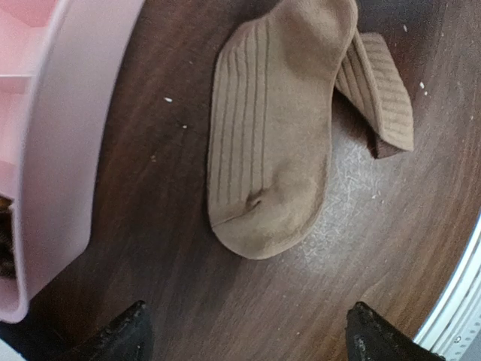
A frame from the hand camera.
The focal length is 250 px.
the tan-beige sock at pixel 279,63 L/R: right
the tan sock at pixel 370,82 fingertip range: 138 millimeters
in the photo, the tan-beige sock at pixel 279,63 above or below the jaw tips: above
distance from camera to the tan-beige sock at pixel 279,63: 142 millimeters
